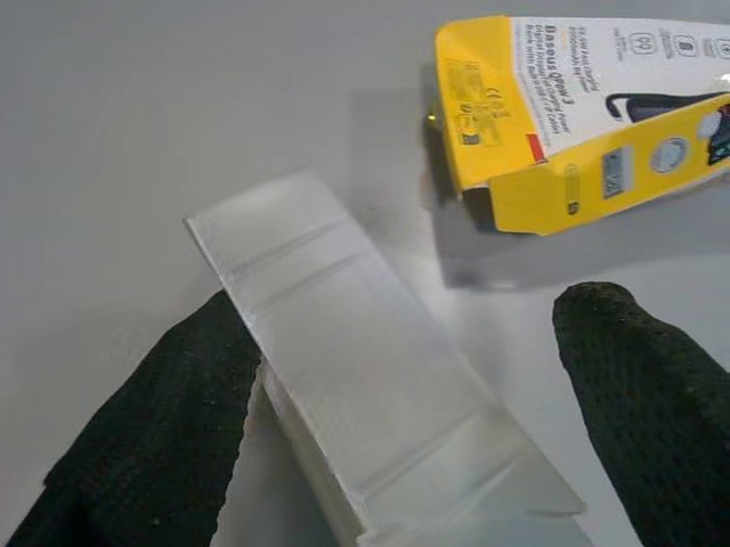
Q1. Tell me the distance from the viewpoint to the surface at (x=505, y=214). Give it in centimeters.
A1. The camera is 18.4 cm from the surface at (x=505, y=214).

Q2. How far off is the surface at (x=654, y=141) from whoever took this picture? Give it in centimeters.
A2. 18.0 cm or so.

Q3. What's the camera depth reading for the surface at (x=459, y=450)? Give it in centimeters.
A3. 8.8 cm.

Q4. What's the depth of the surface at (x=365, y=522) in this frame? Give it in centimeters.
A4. Roughly 8.1 cm.

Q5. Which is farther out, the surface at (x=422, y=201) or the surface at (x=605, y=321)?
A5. The surface at (x=422, y=201) is further away.

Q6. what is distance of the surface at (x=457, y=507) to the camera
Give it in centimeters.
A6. That's 8.4 cm.

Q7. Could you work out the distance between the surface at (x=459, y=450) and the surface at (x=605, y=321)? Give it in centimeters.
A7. Around 3.6 cm.

